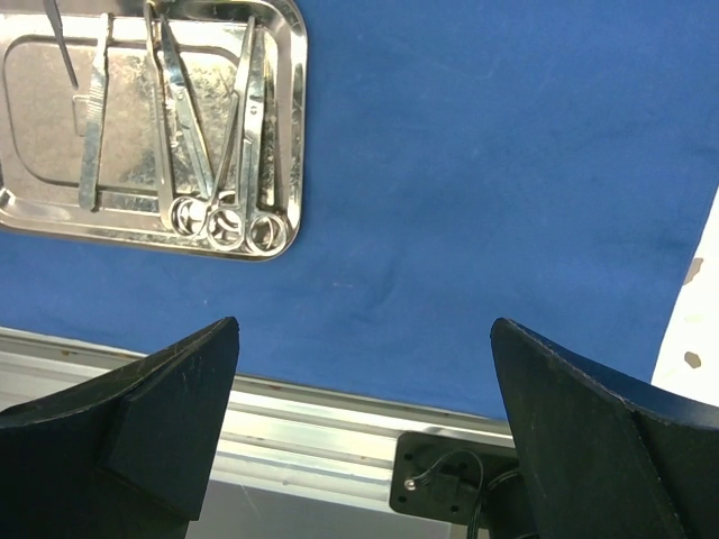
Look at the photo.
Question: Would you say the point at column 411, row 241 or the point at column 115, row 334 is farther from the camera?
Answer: the point at column 115, row 334

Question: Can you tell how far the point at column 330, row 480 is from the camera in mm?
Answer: 354 mm

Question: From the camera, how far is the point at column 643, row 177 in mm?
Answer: 251 mm

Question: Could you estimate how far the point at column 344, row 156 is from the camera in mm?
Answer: 272 mm

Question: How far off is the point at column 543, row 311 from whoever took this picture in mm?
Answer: 285 mm

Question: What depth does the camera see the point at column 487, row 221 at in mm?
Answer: 273 mm

